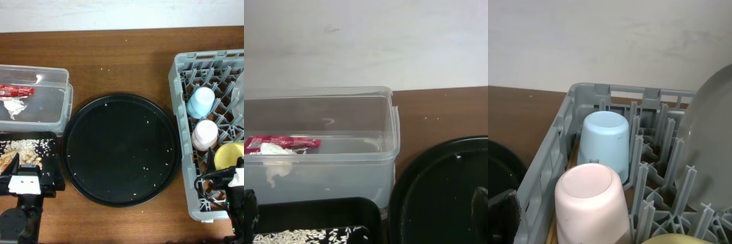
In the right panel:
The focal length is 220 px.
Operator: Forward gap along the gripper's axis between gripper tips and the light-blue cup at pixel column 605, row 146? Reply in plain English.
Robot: Along where the gripper points, the separation between its tips and the light-blue cup at pixel column 605, row 146 is 15 cm.
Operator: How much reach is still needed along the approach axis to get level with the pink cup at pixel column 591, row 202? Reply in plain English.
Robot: Looking down the gripper's axis, the fingertips are behind the pink cup at pixel column 591, row 202 by 6 cm.
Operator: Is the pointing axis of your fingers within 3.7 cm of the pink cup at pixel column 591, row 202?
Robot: No.
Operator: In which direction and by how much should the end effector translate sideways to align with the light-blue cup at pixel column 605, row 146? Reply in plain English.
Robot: Seen from the wrist camera, the light-blue cup at pixel column 605, row 146 is offset from the fingertips by 2 cm to the left.
